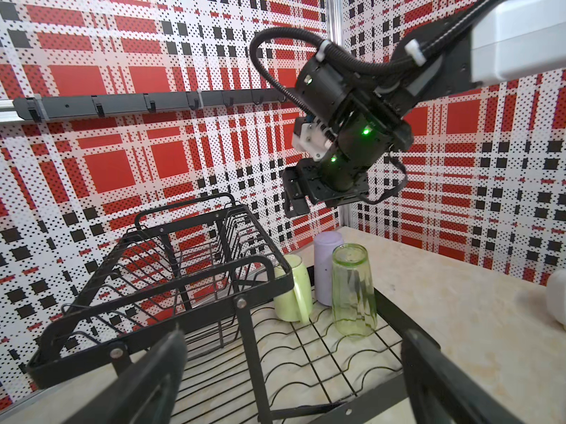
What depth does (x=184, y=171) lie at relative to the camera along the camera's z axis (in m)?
0.58

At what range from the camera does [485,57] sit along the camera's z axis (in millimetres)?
182

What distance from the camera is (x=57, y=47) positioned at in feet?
1.34

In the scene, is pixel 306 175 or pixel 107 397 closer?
pixel 107 397

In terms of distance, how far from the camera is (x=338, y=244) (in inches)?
18.38

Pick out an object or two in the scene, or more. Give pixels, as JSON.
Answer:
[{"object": "tall clear green glass", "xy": [352, 289]}]

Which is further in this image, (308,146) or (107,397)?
(308,146)

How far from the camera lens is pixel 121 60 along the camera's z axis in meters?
0.46

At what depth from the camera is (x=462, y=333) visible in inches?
16.51

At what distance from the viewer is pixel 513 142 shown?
50.3 centimetres

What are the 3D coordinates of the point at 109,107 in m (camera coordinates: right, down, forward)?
(-0.309, -0.175, 0.434)

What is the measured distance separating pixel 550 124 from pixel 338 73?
1.702 feet

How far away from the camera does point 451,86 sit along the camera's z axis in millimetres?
198

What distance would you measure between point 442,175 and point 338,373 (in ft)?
1.79

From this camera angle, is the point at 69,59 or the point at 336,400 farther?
the point at 69,59

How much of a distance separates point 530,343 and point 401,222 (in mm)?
435

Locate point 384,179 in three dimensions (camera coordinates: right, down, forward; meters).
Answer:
(0.339, -0.102, 0.782)

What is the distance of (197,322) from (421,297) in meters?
0.50
